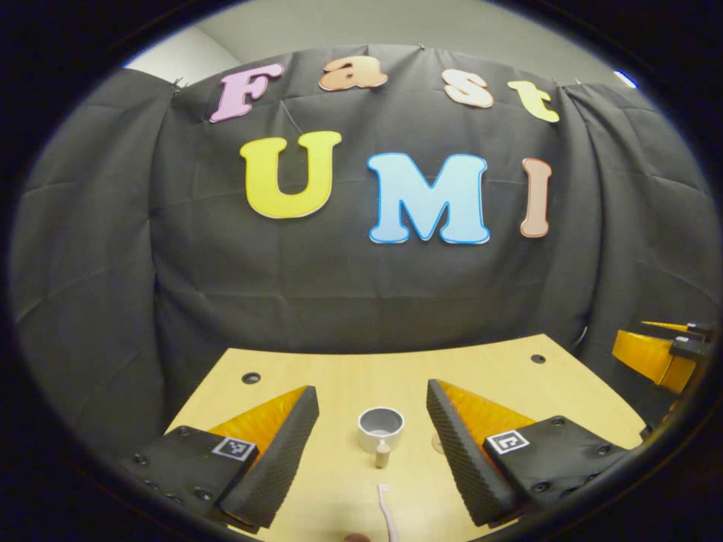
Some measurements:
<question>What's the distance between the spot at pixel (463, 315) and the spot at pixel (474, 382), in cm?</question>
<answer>About 29.4cm.</answer>
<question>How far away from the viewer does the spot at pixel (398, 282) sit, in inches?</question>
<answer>About 30.4in.</answer>
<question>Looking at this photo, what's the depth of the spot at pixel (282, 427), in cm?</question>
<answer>About 8.4cm.</answer>
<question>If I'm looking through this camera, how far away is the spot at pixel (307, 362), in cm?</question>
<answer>About 69.1cm.</answer>
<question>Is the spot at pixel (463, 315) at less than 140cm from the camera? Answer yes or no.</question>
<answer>Yes.</answer>
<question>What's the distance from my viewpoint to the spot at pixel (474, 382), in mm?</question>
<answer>About 564mm.</answer>
